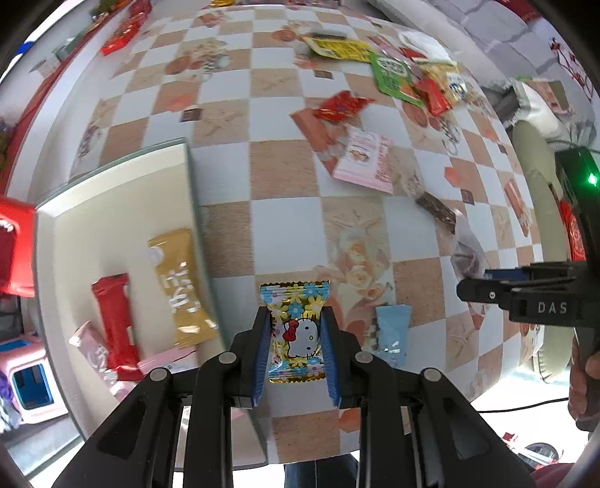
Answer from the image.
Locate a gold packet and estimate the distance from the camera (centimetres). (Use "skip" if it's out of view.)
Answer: (180, 285), 15.9 centimetres
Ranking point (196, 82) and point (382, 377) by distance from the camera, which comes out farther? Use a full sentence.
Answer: Checking point (196, 82) against point (382, 377), the farther from the camera turns out to be point (196, 82).
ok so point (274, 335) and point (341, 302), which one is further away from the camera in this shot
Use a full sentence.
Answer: Of point (274, 335) and point (341, 302), the more remote from the camera is point (341, 302).
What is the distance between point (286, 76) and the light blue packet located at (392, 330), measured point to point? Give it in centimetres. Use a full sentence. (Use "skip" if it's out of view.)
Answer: As the crow flies, point (286, 76) to the light blue packet located at (392, 330) is 30.2 centimetres.
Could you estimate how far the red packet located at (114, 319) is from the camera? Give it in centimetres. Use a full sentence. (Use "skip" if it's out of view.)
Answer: The picture puts the red packet located at (114, 319) at a depth of 14.1 centimetres.
